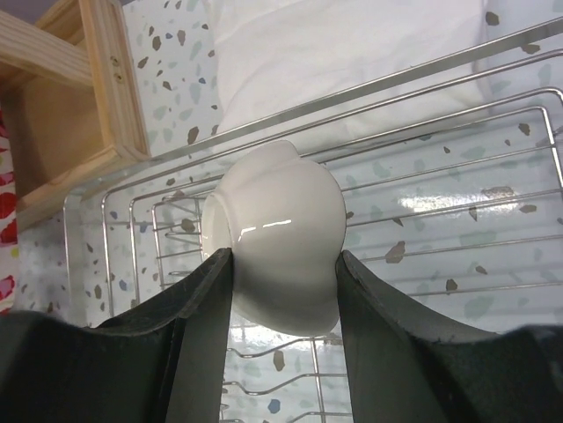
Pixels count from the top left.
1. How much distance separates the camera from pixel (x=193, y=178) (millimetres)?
Approx. 391 millimetres
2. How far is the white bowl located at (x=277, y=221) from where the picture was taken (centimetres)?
Approx. 13.7 centimetres
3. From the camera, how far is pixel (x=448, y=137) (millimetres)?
Approx. 276 millimetres
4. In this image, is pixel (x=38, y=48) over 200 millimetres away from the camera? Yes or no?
Yes
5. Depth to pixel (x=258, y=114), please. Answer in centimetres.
Approx. 32.8 centimetres
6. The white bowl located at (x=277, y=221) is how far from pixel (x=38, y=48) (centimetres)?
Approx. 36.7 centimetres
